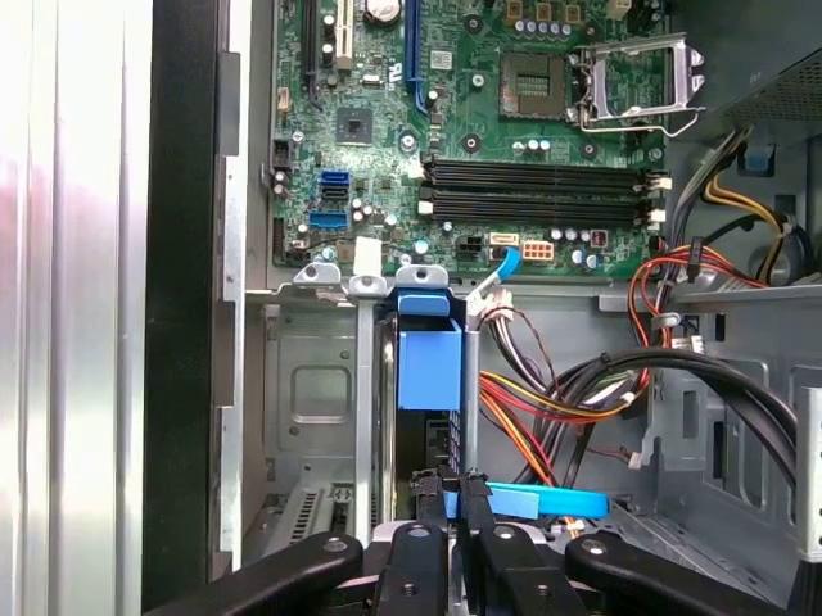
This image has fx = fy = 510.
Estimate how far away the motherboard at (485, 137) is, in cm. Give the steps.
Real size ≈ 24.4 cm
Edge pixels: (273, 135), (663, 139)
Size in pixels = √((663 − 273)² + (139 − 135)²) = 390 px
Distance from the camera = focal length × real size / size in pixels = 510 × 24.4 / 390 = 31.9 cm
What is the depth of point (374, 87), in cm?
30.8
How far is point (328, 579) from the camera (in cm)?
10.1
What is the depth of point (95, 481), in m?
0.31
